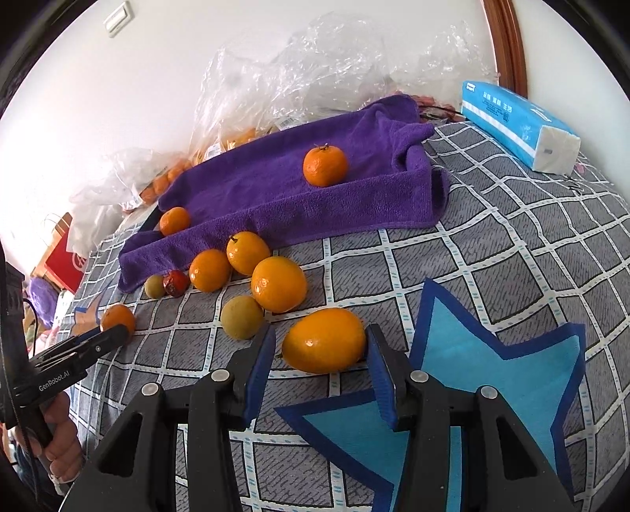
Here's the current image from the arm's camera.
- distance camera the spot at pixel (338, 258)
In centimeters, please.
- Approximately 16.5 centimeters.
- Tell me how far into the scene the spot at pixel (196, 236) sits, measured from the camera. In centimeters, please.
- The camera is 18.8 centimeters from the spot at pixel (196, 236).
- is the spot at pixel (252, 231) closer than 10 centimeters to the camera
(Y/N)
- N
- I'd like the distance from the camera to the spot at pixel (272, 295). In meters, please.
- About 0.134 meters from the camera.
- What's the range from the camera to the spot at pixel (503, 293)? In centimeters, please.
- Roughly 10.6 centimeters.
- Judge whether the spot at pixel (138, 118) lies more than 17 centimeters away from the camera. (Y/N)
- Y
